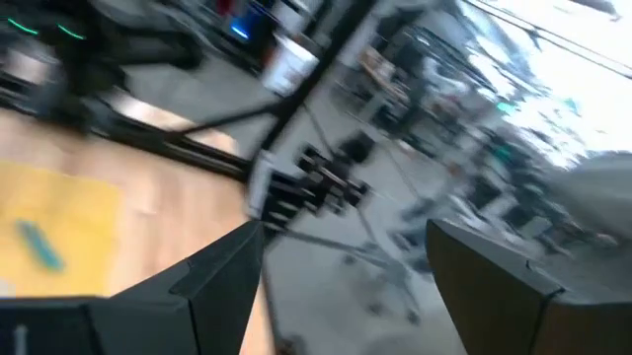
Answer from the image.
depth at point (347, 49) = 623 mm
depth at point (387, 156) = 4752 mm
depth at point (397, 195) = 3844 mm
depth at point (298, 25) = 3819 mm
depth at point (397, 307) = 2322 mm
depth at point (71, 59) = 508 mm
